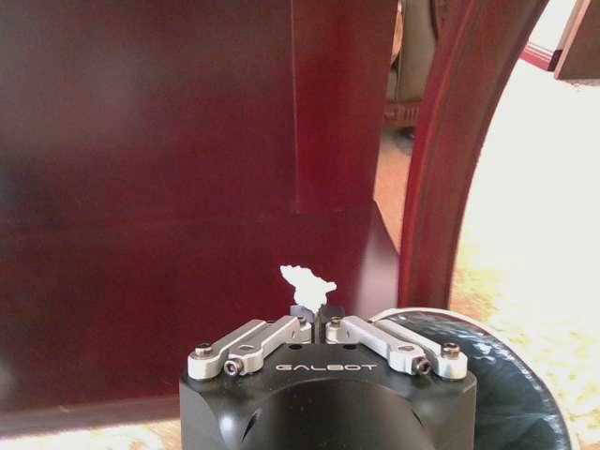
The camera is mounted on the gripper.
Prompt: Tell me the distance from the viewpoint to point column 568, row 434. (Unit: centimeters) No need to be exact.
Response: 35

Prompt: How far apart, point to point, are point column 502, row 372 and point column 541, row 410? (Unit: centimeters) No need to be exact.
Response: 5

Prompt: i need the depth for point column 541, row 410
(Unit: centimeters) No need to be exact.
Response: 37

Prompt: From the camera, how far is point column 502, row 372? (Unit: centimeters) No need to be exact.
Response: 41

